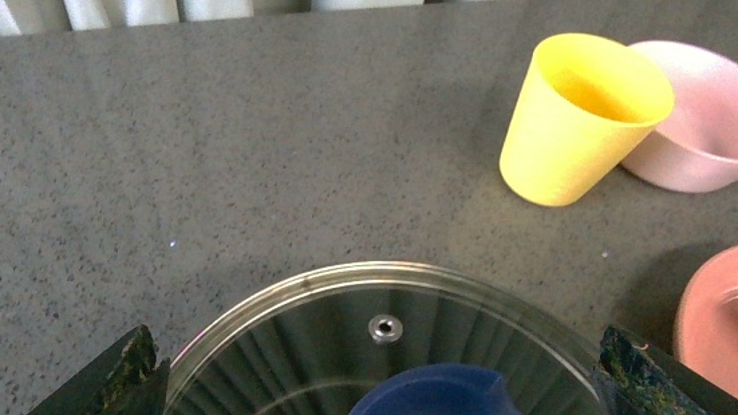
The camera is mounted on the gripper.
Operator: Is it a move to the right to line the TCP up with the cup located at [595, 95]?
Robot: Yep
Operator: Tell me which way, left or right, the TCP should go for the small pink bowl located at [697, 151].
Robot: Right
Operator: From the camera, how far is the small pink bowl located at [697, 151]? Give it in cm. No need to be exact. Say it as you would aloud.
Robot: Thirty-two centimetres
